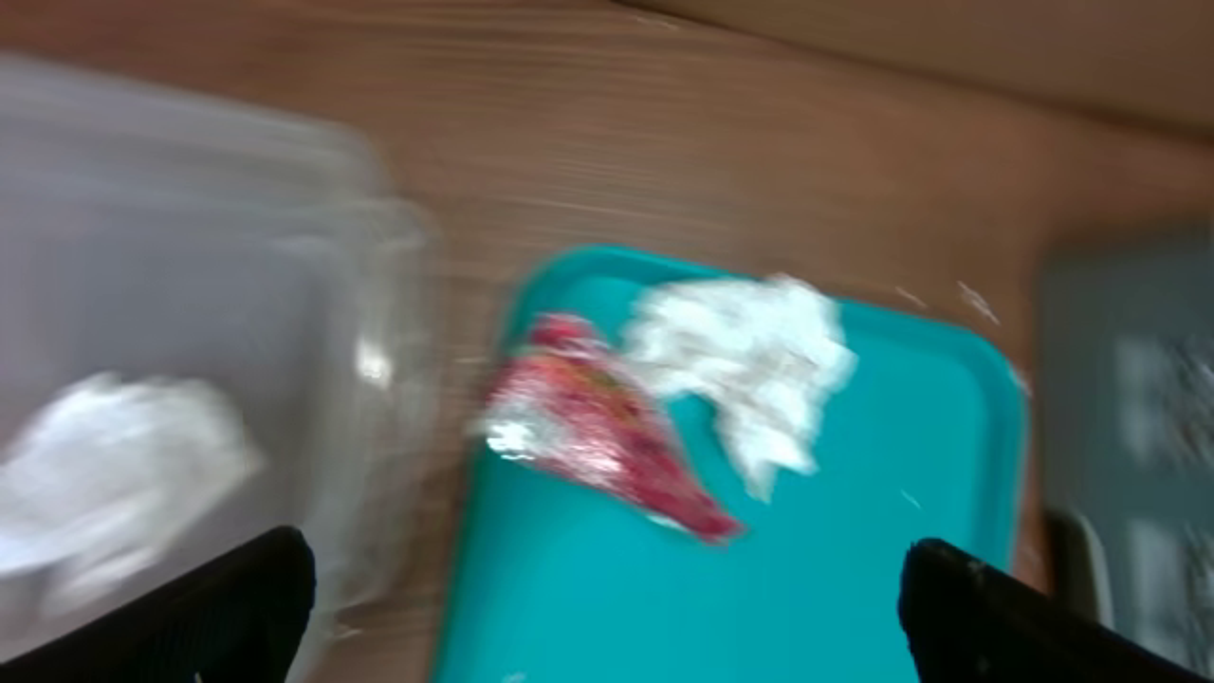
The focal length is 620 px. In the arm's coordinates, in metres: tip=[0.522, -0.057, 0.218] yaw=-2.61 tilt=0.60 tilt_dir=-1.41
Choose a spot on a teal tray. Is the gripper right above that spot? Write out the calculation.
Teal tray: at (600, 600)
Going straight down, the gripper lands at: (503, 456)
Error right in the picture: about 0.052 m
Error up in the picture: about -0.075 m
Picture right, in the arm's axes = (cos(yaw), sin(yaw)) = (cos(-2.61), sin(-2.61)) = (-0.862, -0.507)
Picture up, in the arm's axes = (-sin(yaw), cos(yaw)) = (0.507, -0.862)
Move = error right * picture right + error up * picture up = 0.052 * (-0.862, -0.507) + (-0.075) * (0.507, -0.862) = (-0.083, 0.038) m
New position = tip + move = (0.522, -0.057) + (-0.083, 0.038) = (0.439, -0.019) m
Length of the move = sqrt((-0.083)^2 + 0.038^2) = 0.091 m
Lined up (within 0.02 m)? 0.091 >= 0.02, so no
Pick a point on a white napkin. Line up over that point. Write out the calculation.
White napkin: at (731, 340)
Going straight down, the gripper lands at: (503, 456)
Error right in the picture: about 0.108 m
Error up in the picture: about 0.057 m
Picture right, in the arm's axes = (cos(yaw), sin(yaw)) = (cos(-2.61), sin(-2.61)) = (-0.862, -0.507)
Picture up, in the arm's axes = (-sin(yaw), cos(yaw)) = (0.507, -0.862)
Move = error right * picture right + error up * picture up = 0.108 * (-0.862, -0.507) + 0.057 * (0.507, -0.862) = (-0.064, -0.104) m
New position = tip + move = (0.522, -0.057) + (-0.064, -0.104) = (0.458, -0.161) m
Length of the move = sqrt((-0.064)^2 + (-0.104)^2) = 0.122 m
Lined up already (within 0.02 m)? 0.122 >= 0.02, so no
